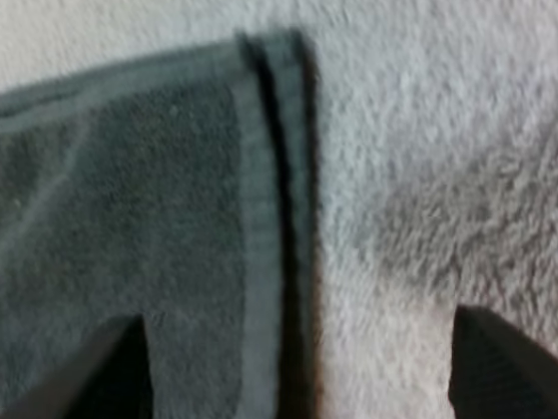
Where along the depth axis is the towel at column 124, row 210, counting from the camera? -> It's about 23.1 centimeters away.
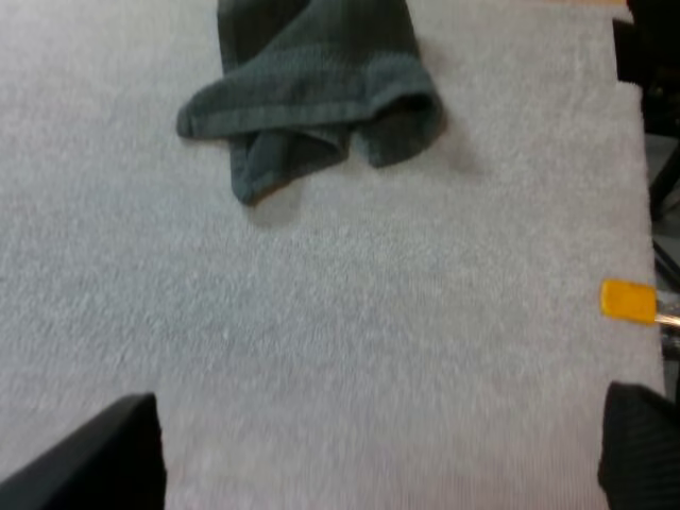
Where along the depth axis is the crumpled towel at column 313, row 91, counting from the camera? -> It's about 48.3 centimeters away.
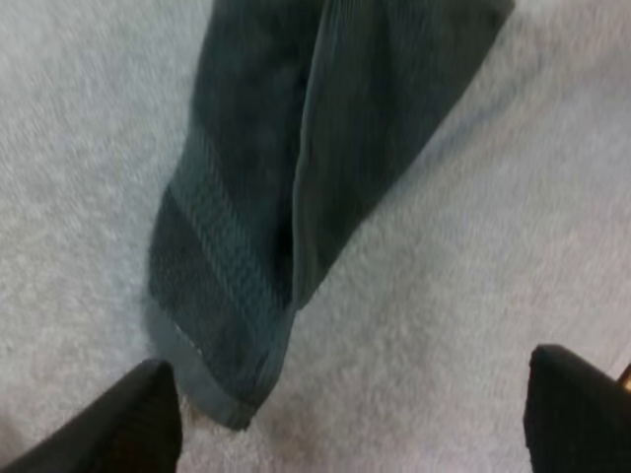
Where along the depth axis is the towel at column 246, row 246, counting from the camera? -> It's about 29.9 centimeters away.
